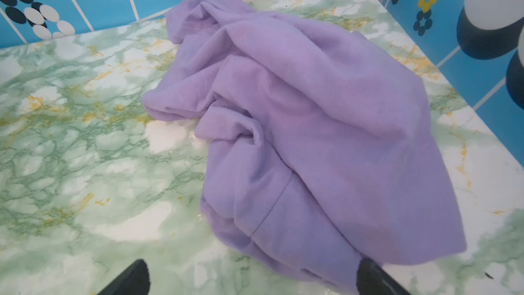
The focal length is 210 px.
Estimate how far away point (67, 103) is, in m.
0.263
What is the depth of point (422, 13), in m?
0.311
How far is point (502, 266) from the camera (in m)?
0.145
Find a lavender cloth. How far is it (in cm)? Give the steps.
Position in the image: (327, 181)
Edge pixels: (268, 265), (349, 33)
Apparent size = sqrt((349 - 268)^2 + (265 - 33)^2) = 246 px
Actual size ≈ 16.0 cm
Depth = focal length * actual size / apparent size = 210 * 16.0 / 246 = 13.7 cm
